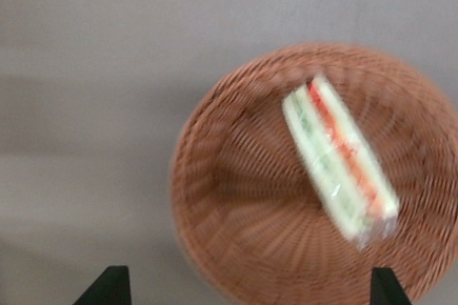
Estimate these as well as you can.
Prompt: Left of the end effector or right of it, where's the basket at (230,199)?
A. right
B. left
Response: B.

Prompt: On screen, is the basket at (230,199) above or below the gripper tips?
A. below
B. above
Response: B.

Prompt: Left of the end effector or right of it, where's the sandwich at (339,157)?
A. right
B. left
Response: A.

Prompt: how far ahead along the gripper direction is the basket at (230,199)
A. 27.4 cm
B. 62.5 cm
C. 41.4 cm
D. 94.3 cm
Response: A.

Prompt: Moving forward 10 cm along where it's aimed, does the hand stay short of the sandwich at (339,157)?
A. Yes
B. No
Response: A.

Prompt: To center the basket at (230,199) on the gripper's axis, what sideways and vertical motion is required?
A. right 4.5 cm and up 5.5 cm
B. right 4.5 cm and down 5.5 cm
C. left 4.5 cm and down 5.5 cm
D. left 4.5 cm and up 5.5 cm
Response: C.

